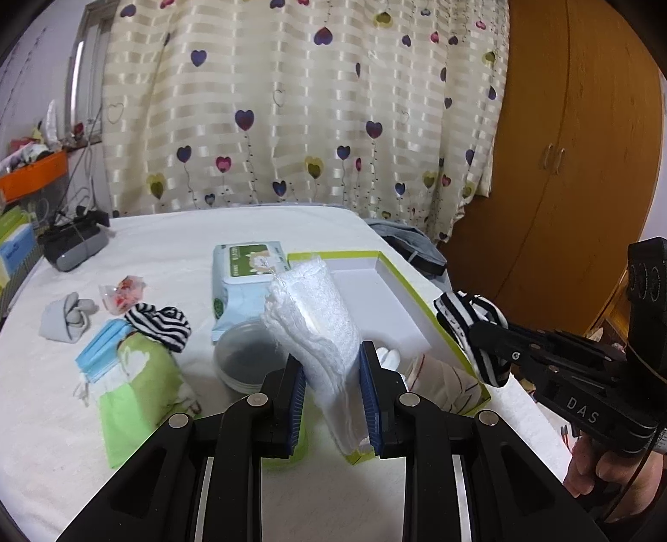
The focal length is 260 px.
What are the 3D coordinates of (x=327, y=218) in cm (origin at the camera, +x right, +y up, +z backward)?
(-1.4, 11.8, -58.1)

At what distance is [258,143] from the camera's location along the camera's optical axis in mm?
665

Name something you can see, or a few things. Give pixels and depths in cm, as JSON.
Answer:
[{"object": "rolled white towel", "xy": [318, 315], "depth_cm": 10.3}]

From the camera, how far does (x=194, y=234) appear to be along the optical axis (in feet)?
1.460

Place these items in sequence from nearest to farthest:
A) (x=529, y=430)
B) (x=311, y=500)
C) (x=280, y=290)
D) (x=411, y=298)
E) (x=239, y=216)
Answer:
(x=280, y=290)
(x=311, y=500)
(x=529, y=430)
(x=411, y=298)
(x=239, y=216)

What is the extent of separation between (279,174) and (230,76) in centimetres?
33.7

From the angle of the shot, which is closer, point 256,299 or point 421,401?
point 421,401

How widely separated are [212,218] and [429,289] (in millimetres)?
447

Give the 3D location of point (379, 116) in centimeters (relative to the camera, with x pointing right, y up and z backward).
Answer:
(15.6, 52.6, -77.2)

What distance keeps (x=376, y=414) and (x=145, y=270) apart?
412 millimetres

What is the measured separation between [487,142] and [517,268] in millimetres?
503

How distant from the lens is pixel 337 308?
0.110 meters

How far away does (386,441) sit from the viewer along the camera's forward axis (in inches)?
2.50

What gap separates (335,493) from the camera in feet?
0.504

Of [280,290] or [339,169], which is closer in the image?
[280,290]

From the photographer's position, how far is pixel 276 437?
0.065 meters

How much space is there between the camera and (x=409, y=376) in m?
0.216

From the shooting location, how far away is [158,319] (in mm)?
222
